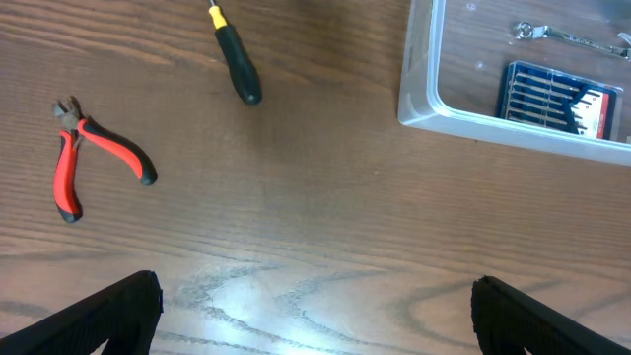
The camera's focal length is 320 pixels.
Query: Is the wrench located at (525, 31) right of the gripper or left of it?
Result: Right
Query: Is the screwdriver located at (244, 74) right of the gripper or left of it?
Result: Left
Query: Advance the TCP 480 millimetres along its approach direction: would it remain short of the wrench located at (525, 31)?
Result: No
Query: In camera terms, does the TCP go up or down to point at the wrench located at (525, 31)?
Result: Up
